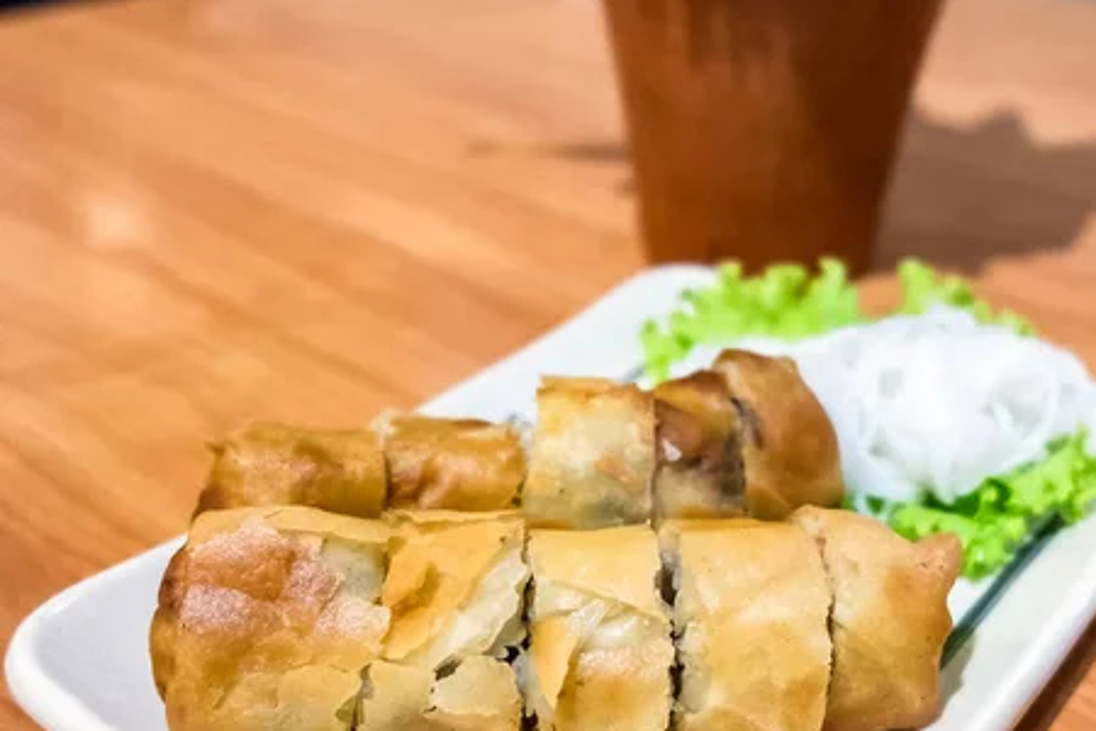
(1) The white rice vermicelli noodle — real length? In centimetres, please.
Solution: 9.3 centimetres.
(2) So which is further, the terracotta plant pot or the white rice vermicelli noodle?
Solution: The terracotta plant pot.
